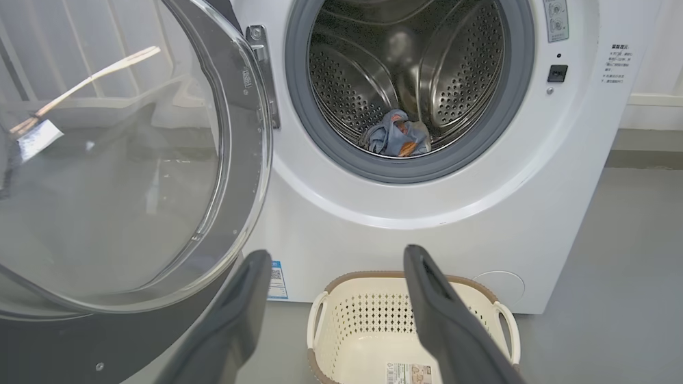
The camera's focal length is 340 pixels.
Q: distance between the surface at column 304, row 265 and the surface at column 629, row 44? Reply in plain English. Straight line: 55.5 cm.
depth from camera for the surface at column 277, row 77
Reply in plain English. 45.2 cm.
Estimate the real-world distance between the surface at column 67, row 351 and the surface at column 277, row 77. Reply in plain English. Around 36.5 cm.
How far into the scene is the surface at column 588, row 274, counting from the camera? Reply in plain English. Looks like 71.2 cm.
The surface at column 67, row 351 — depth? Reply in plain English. The camera is 24.2 cm from the surface at column 67, row 351.
